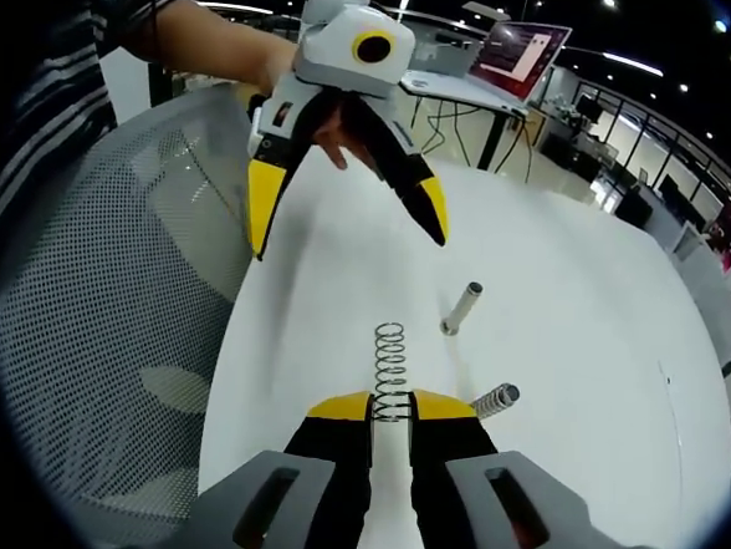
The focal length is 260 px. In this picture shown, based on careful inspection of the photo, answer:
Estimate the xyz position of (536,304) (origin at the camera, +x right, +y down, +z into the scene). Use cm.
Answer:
(19.2, 3.3, 25.2)

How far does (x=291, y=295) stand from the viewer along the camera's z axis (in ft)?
0.753

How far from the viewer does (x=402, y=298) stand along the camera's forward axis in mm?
240

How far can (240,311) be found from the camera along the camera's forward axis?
21.2 centimetres

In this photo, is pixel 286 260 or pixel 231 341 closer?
pixel 231 341

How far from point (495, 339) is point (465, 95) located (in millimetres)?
464

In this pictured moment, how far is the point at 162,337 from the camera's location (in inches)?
6.45

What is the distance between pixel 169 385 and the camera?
158mm

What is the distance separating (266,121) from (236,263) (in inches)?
6.98

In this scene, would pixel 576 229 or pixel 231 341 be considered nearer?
pixel 231 341

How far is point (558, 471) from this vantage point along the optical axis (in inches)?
4.97

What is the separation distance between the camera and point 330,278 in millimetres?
248

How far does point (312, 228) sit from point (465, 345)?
0.204m

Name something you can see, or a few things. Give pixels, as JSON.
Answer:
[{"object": "loose spring", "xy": [390, 355]}]

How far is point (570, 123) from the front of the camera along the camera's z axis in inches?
119.74

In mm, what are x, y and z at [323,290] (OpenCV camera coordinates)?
(-38, 14, 237)

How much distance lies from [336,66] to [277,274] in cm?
18.7
